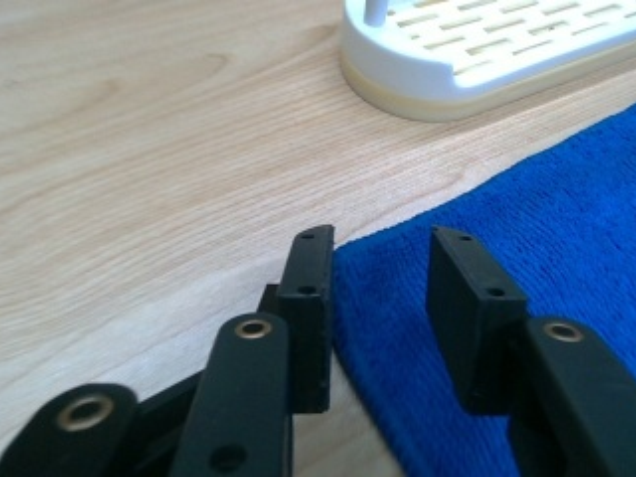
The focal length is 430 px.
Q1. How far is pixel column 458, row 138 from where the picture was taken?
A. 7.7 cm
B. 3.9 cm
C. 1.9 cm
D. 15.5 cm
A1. D

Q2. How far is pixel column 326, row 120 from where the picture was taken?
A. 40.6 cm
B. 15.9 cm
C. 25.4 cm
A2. B

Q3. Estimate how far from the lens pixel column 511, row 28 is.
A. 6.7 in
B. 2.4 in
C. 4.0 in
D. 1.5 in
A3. A

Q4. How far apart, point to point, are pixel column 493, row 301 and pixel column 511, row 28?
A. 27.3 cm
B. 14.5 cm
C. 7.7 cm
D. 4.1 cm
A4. B

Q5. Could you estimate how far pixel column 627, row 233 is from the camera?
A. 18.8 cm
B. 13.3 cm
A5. B

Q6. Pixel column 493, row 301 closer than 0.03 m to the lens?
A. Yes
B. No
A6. B

